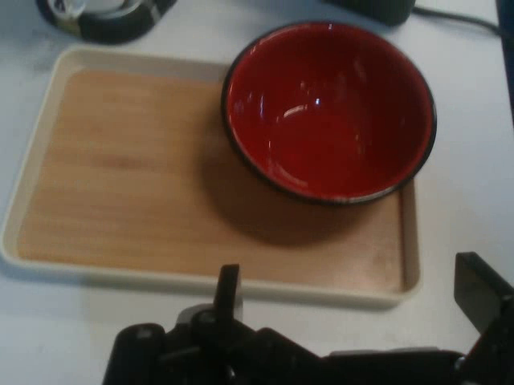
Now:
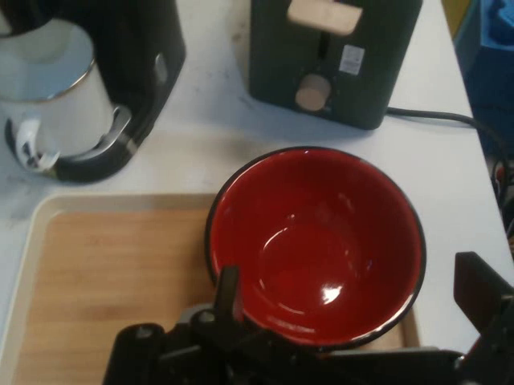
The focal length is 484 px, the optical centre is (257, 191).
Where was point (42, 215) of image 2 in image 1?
[64, 67]
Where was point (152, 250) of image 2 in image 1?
[168, 113]
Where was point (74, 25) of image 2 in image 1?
out of view
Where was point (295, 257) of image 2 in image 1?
[307, 133]
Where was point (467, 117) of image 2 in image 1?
[492, 23]
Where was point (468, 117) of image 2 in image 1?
[493, 24]
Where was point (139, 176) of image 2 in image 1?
[160, 44]
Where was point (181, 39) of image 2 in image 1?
out of view
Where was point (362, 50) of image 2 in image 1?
out of view
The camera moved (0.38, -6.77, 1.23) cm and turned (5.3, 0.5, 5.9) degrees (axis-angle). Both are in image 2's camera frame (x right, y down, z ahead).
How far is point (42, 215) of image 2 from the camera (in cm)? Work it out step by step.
In image 1: (64, 67)
Lens distortion: small
Corrected for the turn = (64, 67) rotated by (-5.3, -0.5, -5.9) degrees = (53, 134)
Shift in y = 134 - 215 = -81 px
Pixels from centre = 134 - 191 = -57 px
Depth = (focal length × move down - pixels from centre × move ahead) / shift = (484 × (-6.77) - (-57) × 1.23) / (-81) = (-3276.68 - (-70.11)) / (-81) = -3206.57 / (-81) = 39.6 cm
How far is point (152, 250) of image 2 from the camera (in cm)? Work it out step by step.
In image 1: (168, 113)
Lens distortion: small
Corrected for the turn = (168, 113) rotated by (-5.3, -0.5, -5.9) degrees = (159, 168)
Shift in y = 168 - 250 = -82 px
Pixels from centre = 168 - 191 = -23 px
Depth = (focal length × move down - pixels from centre × move ahead) / shift = (484 × (-6.77) - (-23) × 1.23) / (-82) = (-3276.68 - (-28.29)) / (-82) = -3248.39 / (-82) = 39.6 cm
